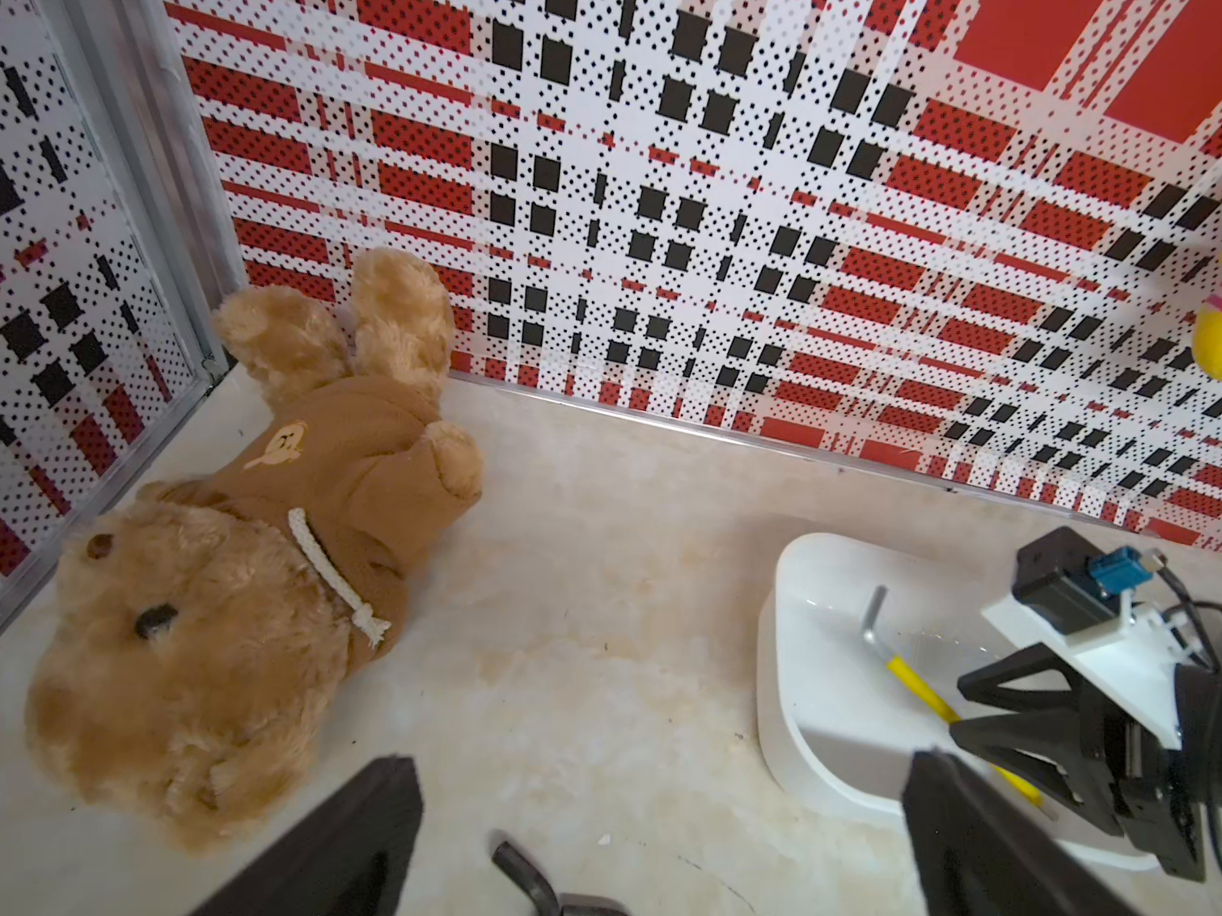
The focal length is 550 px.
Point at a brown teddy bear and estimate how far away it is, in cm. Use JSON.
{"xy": [234, 586], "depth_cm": 23.3}
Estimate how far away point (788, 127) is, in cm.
37.9
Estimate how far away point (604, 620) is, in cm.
37.8
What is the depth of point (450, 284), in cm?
47.1
